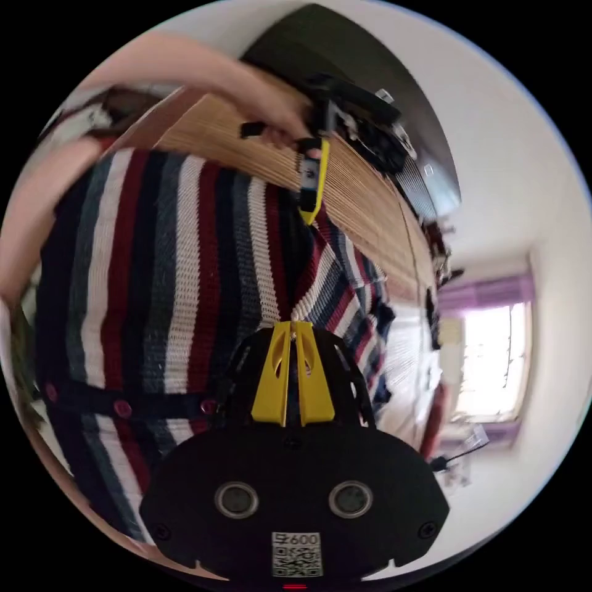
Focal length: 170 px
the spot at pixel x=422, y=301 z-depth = 91.8 centimeters
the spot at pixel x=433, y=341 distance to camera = 116.6 centimeters
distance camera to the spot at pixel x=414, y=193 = 134.1 centimeters
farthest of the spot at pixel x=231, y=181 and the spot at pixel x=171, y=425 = the spot at pixel x=231, y=181
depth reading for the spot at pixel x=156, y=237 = 15.0 centimeters
